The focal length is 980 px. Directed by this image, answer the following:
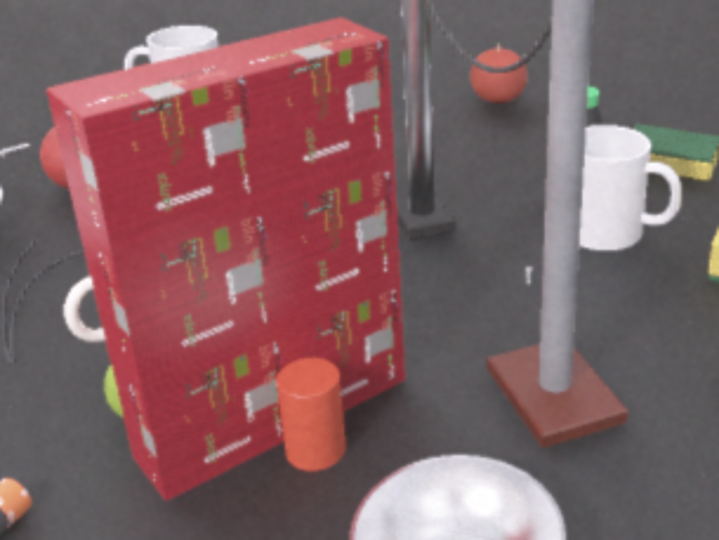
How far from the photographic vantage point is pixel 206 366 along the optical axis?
0.676 meters

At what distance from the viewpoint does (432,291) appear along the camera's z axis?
0.905 meters

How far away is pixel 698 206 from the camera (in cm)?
100.6

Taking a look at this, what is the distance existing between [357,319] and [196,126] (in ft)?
0.693

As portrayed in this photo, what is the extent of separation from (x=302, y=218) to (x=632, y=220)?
15.90 inches

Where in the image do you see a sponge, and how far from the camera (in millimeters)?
[682, 149], 1061 millimeters

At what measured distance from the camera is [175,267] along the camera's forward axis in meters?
0.629

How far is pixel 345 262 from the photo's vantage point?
70.7 cm

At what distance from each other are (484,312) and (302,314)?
224mm

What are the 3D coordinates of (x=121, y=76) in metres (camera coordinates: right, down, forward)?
(-0.142, -0.117, 0.604)

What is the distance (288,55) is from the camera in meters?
0.623

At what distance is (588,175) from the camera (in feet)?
2.988

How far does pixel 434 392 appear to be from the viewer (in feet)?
2.568

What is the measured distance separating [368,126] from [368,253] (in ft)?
0.326

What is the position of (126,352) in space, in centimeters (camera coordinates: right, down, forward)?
(-14.8, 5.2, 65.5)
